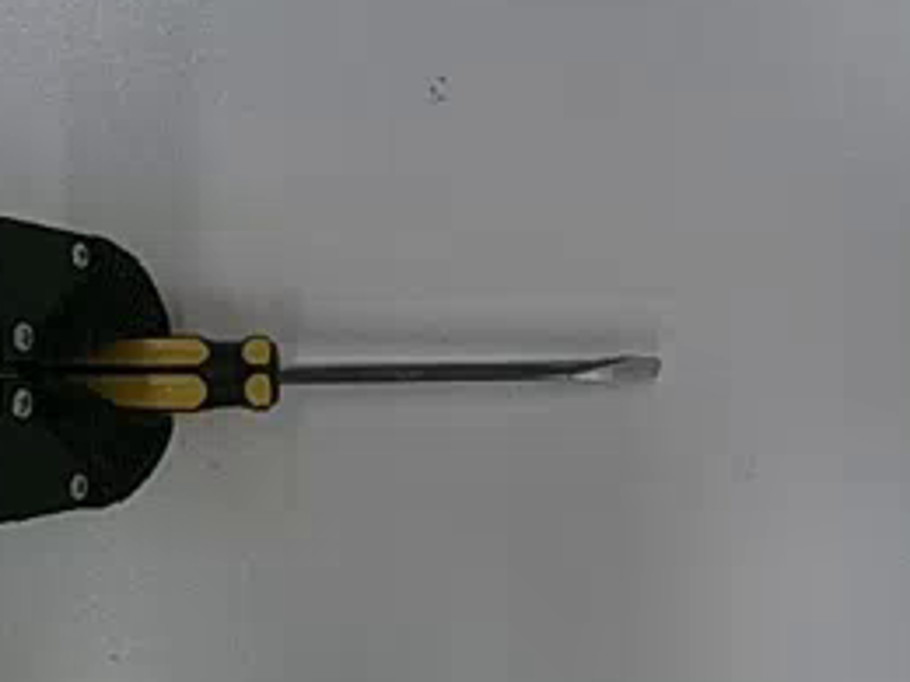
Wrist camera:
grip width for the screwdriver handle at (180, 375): 2 cm
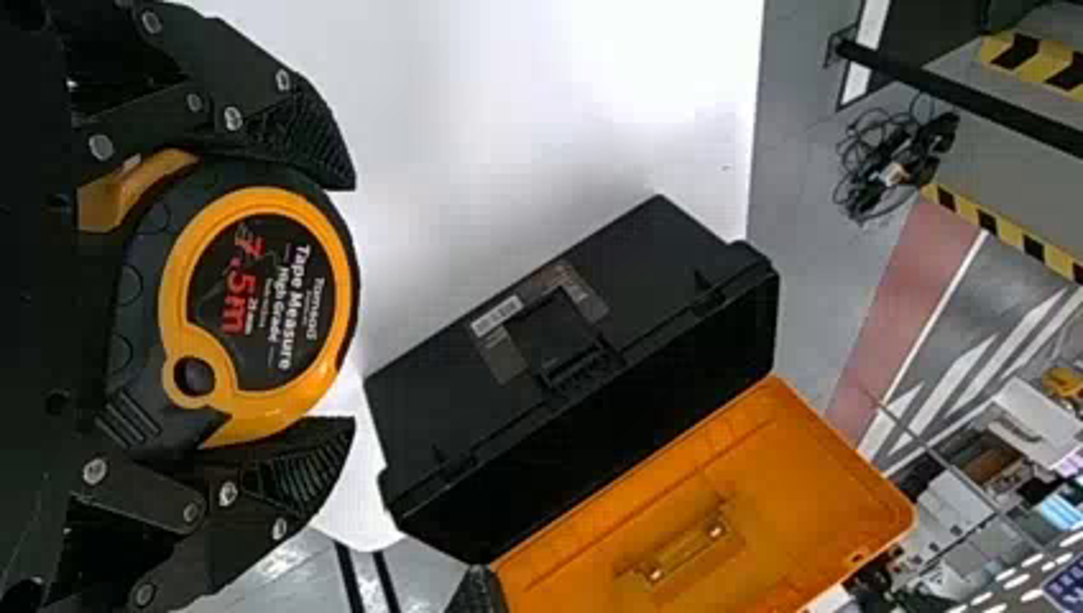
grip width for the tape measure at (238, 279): 6 cm
